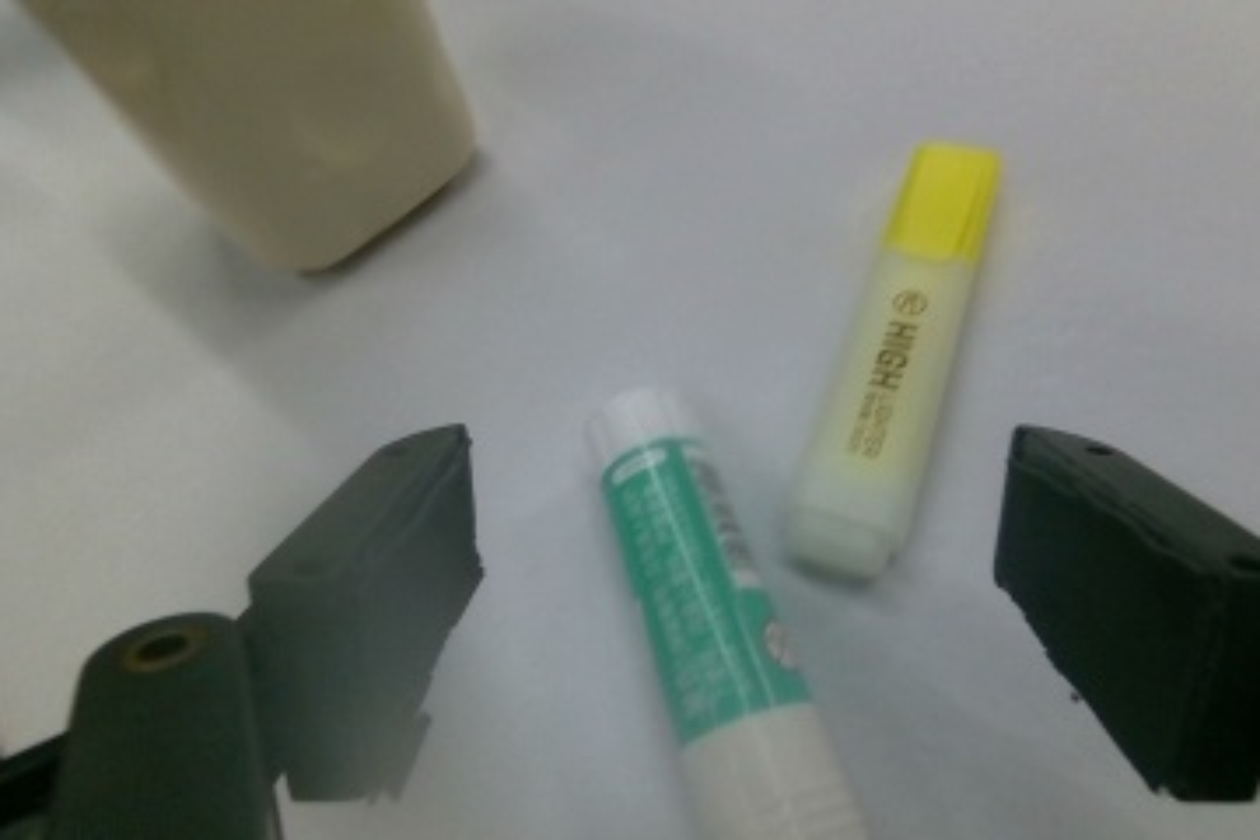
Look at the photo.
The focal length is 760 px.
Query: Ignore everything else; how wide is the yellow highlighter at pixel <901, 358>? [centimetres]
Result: About 2.3 centimeters
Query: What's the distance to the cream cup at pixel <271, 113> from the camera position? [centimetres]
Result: About 18.6 centimeters
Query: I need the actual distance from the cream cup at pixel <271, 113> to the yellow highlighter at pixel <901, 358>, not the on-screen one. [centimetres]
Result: About 16.3 centimeters
